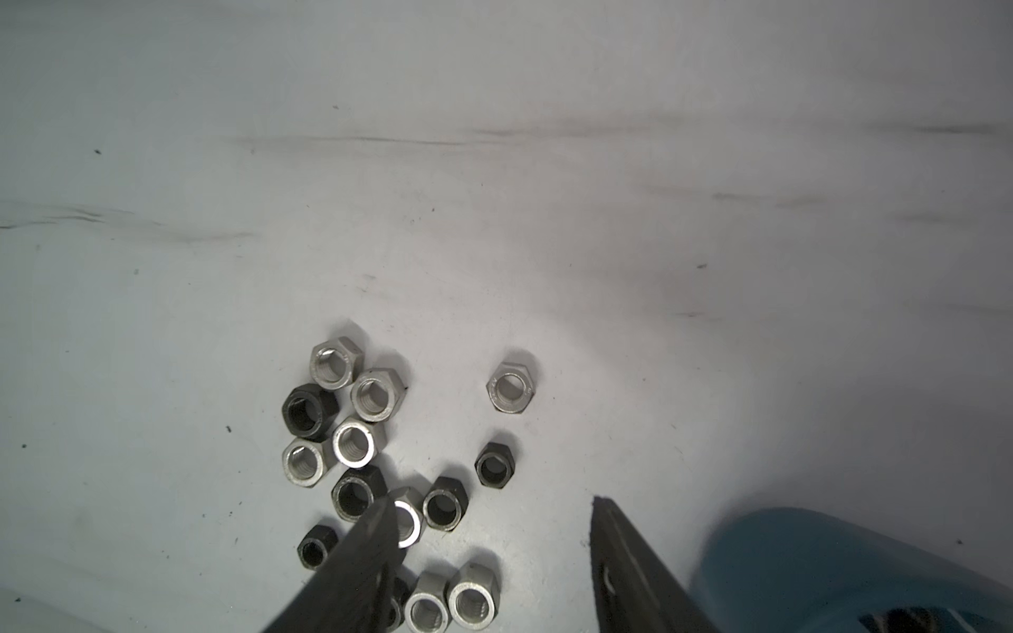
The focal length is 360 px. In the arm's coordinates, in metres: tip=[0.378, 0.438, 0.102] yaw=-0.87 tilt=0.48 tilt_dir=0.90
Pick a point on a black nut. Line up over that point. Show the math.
Black nut: at (311, 403)
Spot straight below the gripper: (517, 425)
Gap right in the image ≈ -0.110 m
Gap up in the image ≈ 0.008 m
Image right, in the arm's axes = (cos(yaw), sin(yaw)) = (cos(-0.87), sin(-0.87)) = (0.645, -0.764)
Image up, in the arm's axes = (-sin(yaw), cos(yaw)) = (0.764, 0.645)
Move = gap right · image right + gap up · image up = -0.110 · (0.645, -0.764) + 0.008 · (0.764, 0.645) = (-0.065, 0.089) m
Goal = tip + move = (0.378, 0.438) + (-0.065, 0.089) = (0.313, 0.527) m
Distance to move = √((-0.065)² + 0.089²) = 0.110 m
Lined up already (within 0.02 m)? 0.110 ≥ 0.02, so no
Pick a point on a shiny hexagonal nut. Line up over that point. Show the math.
Shiny hexagonal nut: at (335, 359)
Spot straight below the gripper: (517, 425)
Gap right in the image ≈ -0.097 m
Gap up in the image ≈ 0.029 m
Image right, in the arm's axes = (cos(yaw), sin(yaw)) = (cos(-0.87), sin(-0.87)) = (0.645, -0.764)
Image up, in the arm's axes = (-sin(yaw), cos(yaw)) = (0.764, 0.645)
Move = gap right · image right + gap up · image up = -0.097 · (0.645, -0.764) + 0.029 · (0.764, 0.645) = (-0.040, 0.093) m
Goal = tip + move = (0.378, 0.438) + (-0.040, 0.093) = (0.338, 0.531) m
Distance to move = √((-0.040)² + 0.093²) = 0.101 m
Lined up already (within 0.02 m)? 0.101 ≥ 0.02, so no
